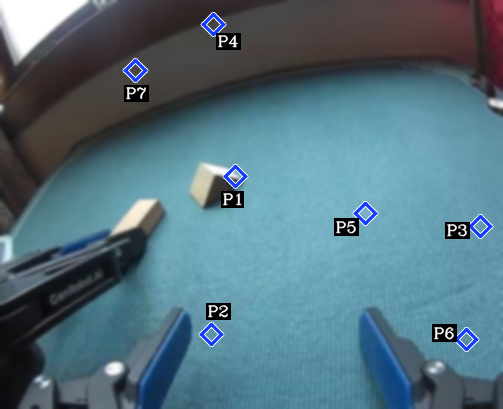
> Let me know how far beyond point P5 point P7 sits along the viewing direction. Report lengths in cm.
Estimated 28.1 cm.
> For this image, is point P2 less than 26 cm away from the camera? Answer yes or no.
yes
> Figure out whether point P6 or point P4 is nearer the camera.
Point P6 is closest.
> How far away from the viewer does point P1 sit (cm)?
It's 22.3 cm away.
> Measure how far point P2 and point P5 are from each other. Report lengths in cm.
Close to 11.4 cm.
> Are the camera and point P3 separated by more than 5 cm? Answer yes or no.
yes
